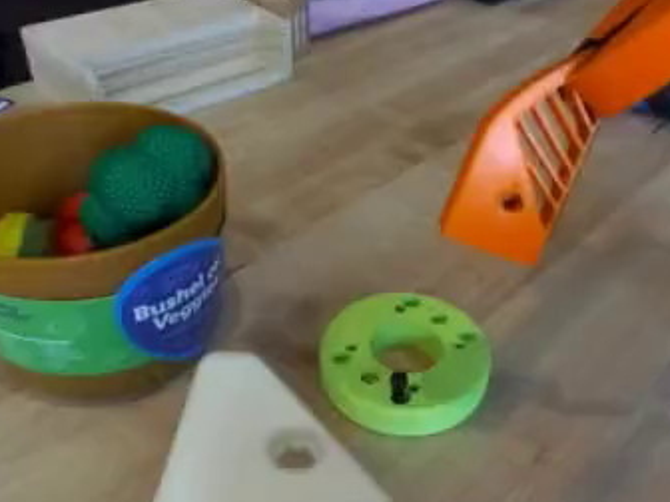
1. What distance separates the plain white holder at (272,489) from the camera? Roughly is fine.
0.13 m.
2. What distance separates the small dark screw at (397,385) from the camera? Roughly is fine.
0.35 m.
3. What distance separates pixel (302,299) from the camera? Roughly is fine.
0.44 m.
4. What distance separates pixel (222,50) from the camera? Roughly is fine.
0.64 m.
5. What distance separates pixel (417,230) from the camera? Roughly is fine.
0.50 m.
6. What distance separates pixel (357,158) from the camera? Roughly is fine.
0.57 m.
